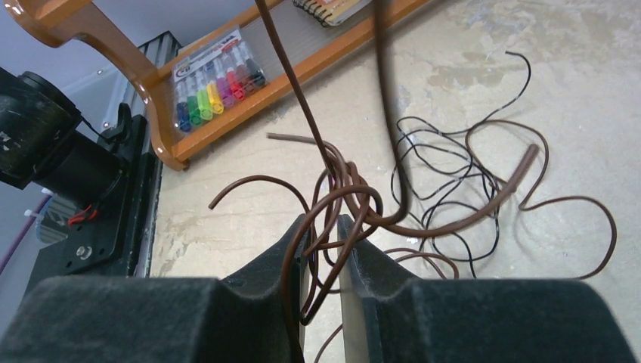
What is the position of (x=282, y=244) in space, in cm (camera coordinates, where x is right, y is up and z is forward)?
(-1.4, -1.9, 10.7)

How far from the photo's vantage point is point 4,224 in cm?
40.1

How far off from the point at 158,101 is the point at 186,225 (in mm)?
157

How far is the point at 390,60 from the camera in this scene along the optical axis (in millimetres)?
314

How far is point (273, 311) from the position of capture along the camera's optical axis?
5.7cm

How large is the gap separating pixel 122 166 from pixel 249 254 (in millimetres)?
203

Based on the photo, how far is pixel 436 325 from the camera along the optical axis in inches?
1.25

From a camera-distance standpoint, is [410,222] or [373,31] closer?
[410,222]

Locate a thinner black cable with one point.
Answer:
(528, 76)

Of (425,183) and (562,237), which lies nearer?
(562,237)

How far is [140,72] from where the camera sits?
36.9 cm

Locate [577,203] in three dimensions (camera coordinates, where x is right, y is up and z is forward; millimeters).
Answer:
(150, -10, 194)

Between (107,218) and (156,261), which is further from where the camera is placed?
(107,218)

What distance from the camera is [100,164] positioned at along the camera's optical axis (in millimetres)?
333

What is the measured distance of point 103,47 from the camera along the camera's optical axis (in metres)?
0.323

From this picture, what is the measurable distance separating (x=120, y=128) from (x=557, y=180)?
44.4 centimetres

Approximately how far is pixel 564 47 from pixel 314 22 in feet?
0.791

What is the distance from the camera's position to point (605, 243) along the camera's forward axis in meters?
0.179
